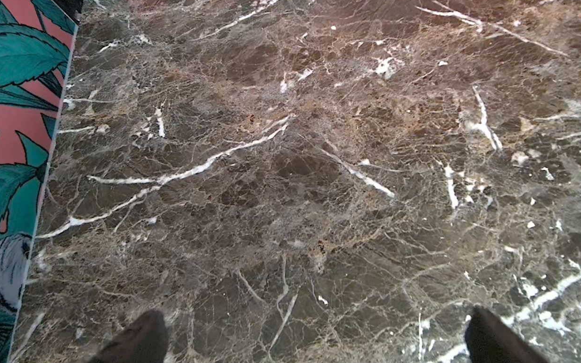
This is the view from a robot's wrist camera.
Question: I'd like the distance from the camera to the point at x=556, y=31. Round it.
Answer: 32 cm

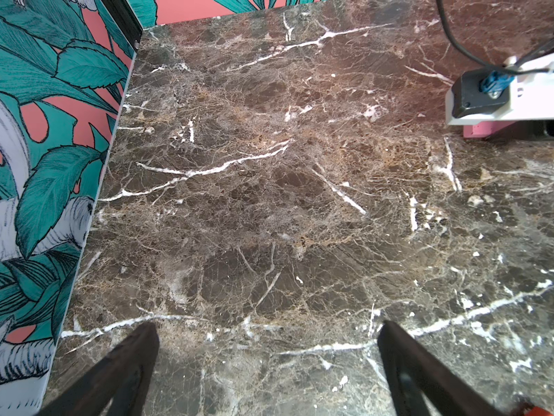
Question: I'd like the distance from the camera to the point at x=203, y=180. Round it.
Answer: 32 cm

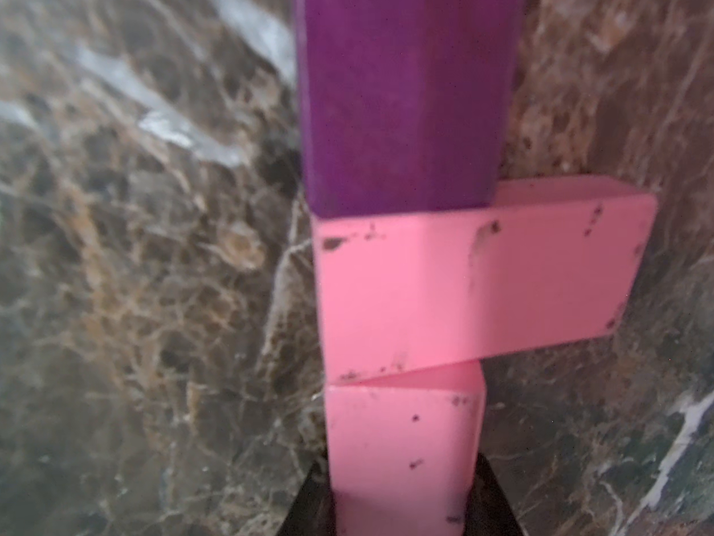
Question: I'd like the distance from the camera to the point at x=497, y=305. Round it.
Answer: 7 cm

